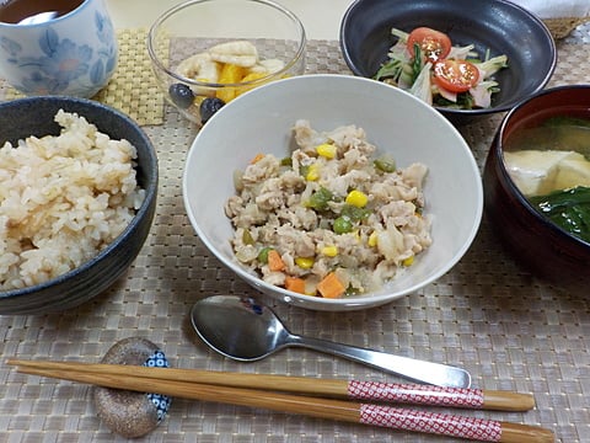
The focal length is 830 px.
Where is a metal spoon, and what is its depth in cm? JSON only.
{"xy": [269, 337], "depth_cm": 37.6}
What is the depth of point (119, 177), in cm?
38.3
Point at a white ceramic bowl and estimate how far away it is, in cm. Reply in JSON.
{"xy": [330, 113], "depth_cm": 42.9}
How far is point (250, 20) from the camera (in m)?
0.504
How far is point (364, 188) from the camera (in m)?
0.407
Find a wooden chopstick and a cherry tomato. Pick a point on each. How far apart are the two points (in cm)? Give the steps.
Wooden chopstick: pixel (314, 385), depth ≈ 35.4 cm
Cherry tomato: pixel (429, 43), depth ≈ 48.6 cm
Gap across the image ≈ 18.7 cm
Depth gap = 48.6 − 35.4 = 13.2 cm
Total distance = √(gap across the image² + depth gap²) = √(18.7² + 13.2²) = 22.9 cm
